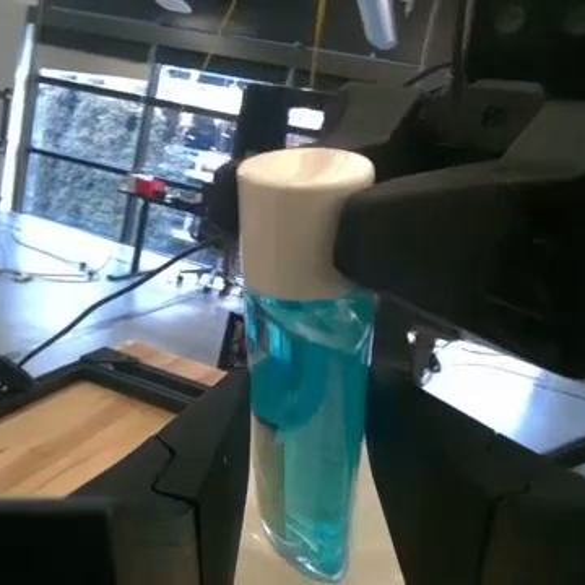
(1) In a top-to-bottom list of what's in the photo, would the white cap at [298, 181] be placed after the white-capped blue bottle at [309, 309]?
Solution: no
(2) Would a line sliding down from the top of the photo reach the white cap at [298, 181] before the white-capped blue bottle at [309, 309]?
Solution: yes
